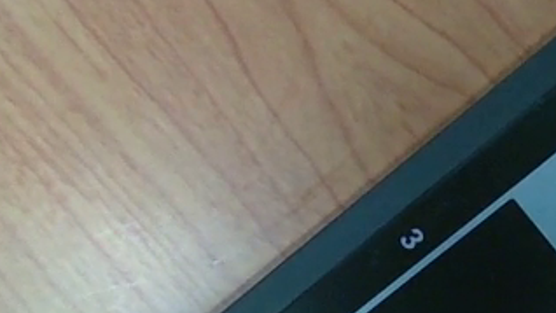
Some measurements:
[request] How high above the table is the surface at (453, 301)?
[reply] 1.6 cm.
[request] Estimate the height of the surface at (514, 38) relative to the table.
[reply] 0.0 cm.
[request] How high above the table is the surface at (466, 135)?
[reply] 1.5 cm.
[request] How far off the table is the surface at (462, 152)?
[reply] 1.6 cm.
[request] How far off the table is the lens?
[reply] 12.3 cm.
